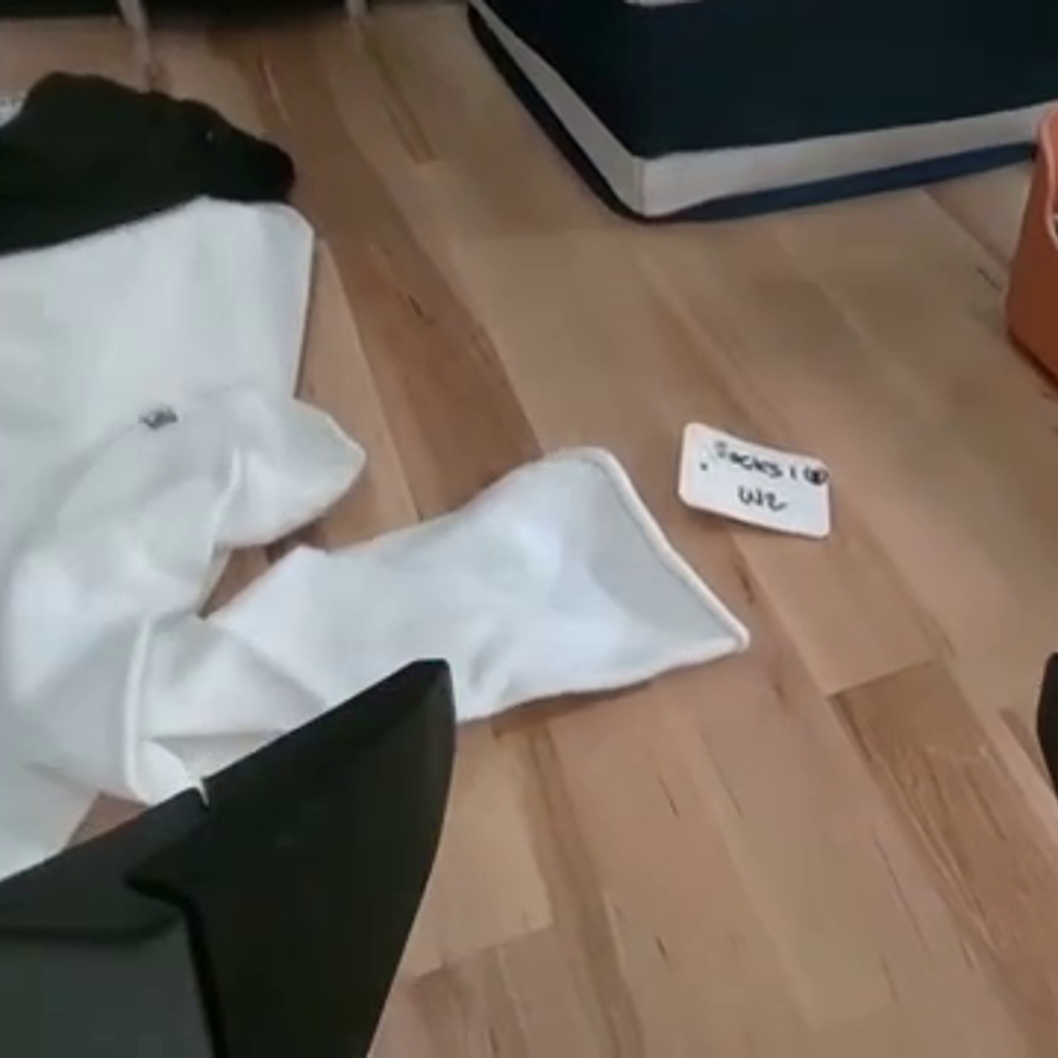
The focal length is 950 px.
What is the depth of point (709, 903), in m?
0.221
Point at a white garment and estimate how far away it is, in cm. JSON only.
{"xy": [13, 501], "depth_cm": 26.6}
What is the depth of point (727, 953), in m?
0.215
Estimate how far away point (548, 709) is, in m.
0.250
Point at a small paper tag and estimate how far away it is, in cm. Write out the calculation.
Pixel: (759, 477)
Edges: (680, 460), (831, 507)
Apparent span = sqrt((831 - 680)**2 + (507 - 460)**2) = 158 px
Real span ~ 5.1 cm
Depth = focal length * real span / apparent span = 950 * 5.1 / 158 = 30.7 cm
